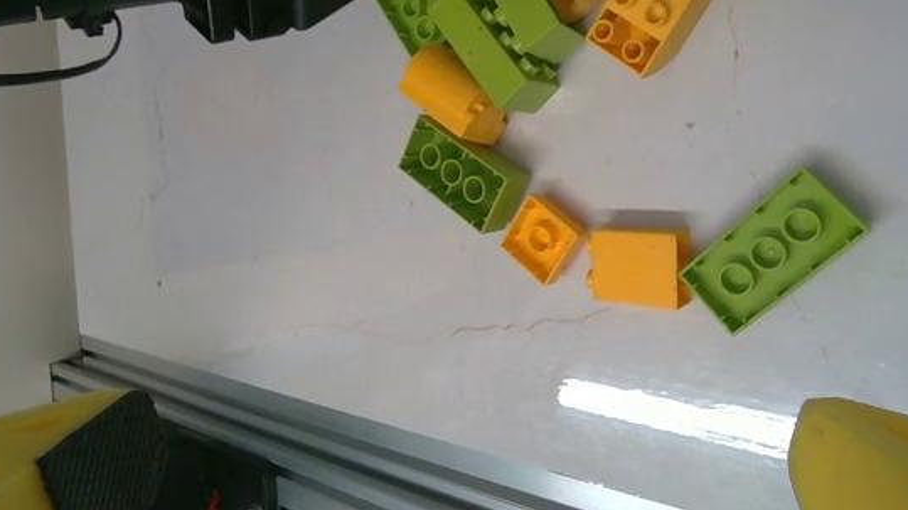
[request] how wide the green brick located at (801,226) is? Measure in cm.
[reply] That'd be about 3.1 cm.
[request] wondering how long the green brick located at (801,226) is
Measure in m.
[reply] Approximately 0.063 m.
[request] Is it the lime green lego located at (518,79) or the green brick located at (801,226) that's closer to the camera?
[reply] The green brick, by the look of it.
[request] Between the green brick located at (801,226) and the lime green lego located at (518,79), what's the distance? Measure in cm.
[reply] About 12.6 cm.
